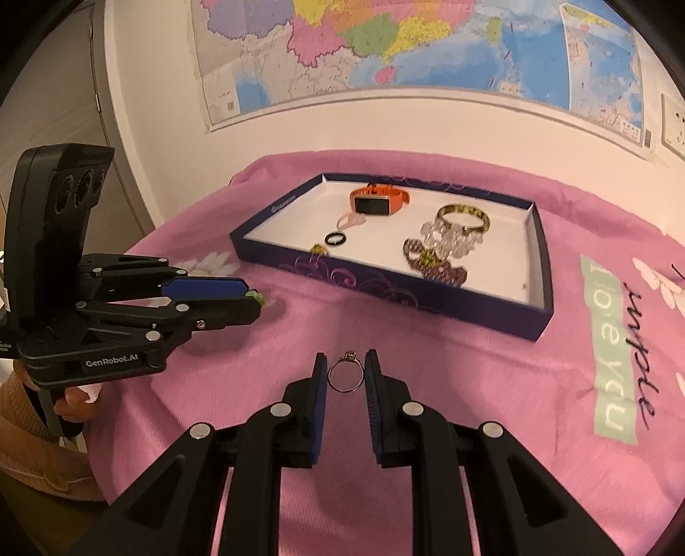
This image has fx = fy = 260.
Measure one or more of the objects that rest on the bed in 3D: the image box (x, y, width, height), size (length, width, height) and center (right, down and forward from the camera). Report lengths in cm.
dark blue box lid: [230, 174, 324, 166], [29.5, 7.0, 2.6], [1.9, -1.7, 22.0] cm

